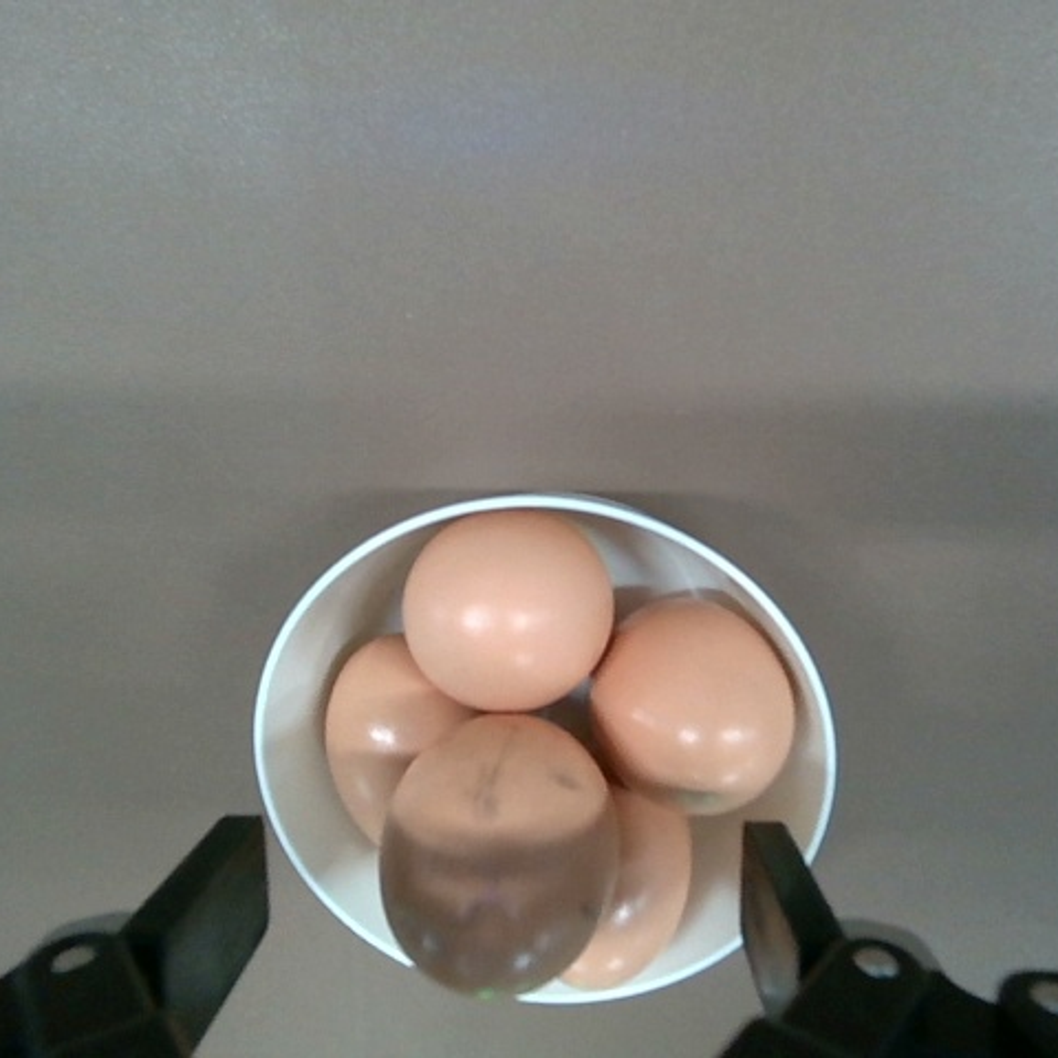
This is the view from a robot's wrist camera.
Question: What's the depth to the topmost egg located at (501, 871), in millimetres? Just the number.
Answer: 140

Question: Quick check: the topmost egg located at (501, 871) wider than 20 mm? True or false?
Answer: True.

